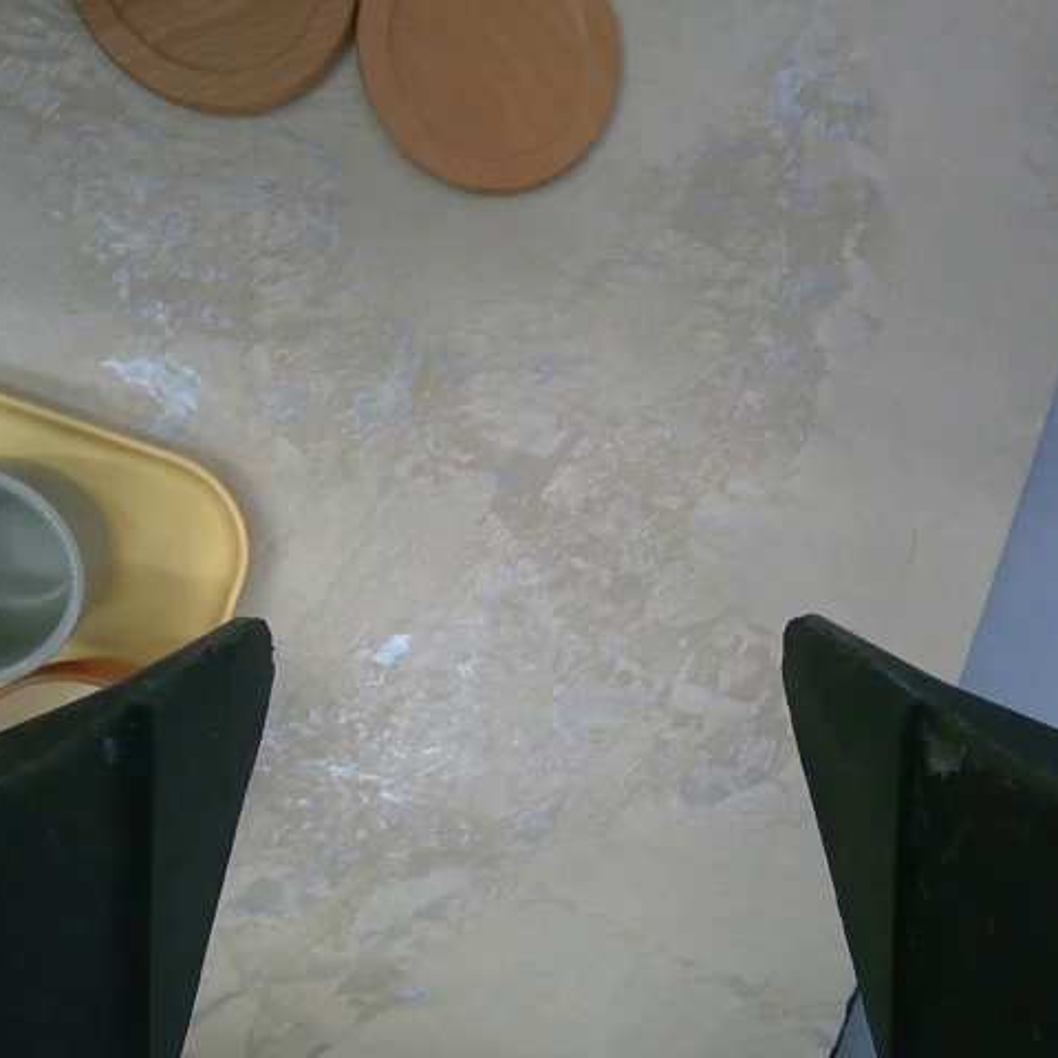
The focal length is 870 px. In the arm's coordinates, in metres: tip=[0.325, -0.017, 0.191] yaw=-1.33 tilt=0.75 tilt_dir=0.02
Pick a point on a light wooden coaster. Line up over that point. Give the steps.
Light wooden coaster: at (490, 89)
Spot straight below the gripper: (437, 507)
Gap right in the image ≈ 0.021 m
Gap up in the image ≈ 0.145 m
Image right, in the arm's axes = (cos(yaw), sin(yaw)) = (cos(-1.33), sin(-1.33)) = (0.238, -0.971)
Image up, in the arm's axes = (-sin(yaw), cos(yaw)) = (0.971, 0.238)
Move = gap right × image right + gap up × image up = 0.021 × (0.238, -0.971) + 0.145 × (0.971, 0.238) = (0.146, 0.014) m
Goal = tip + move = (0.325, -0.017) + (0.146, 0.014) = (0.471, -0.003) m
Distance to move = √(0.146² + 0.014²) = 0.147 m
Lined up to begin with (within 0.02 m)? 0.147 ≥ 0.02, so no
